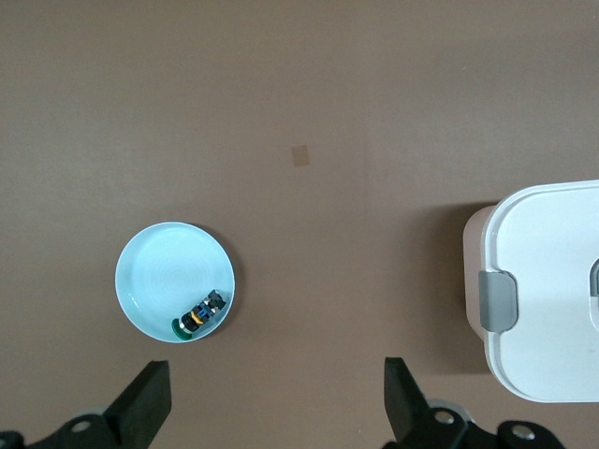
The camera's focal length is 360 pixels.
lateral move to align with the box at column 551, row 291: Right by 27 cm
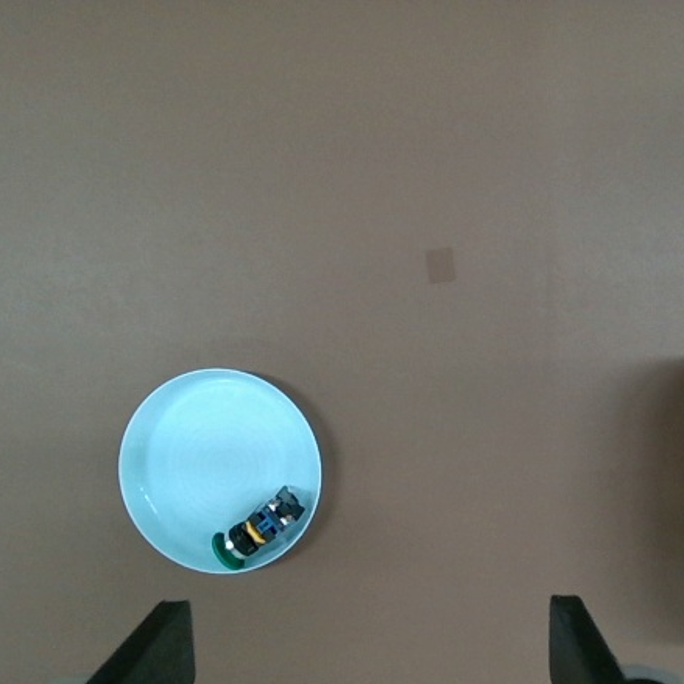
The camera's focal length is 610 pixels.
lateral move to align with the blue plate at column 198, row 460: Left by 19 cm
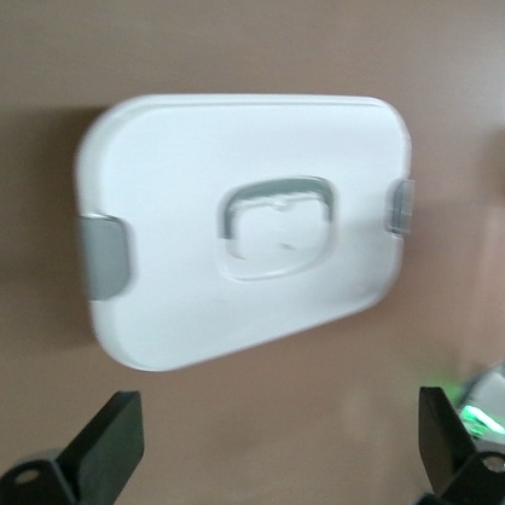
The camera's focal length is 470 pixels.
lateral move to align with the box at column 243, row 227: Left by 5 cm
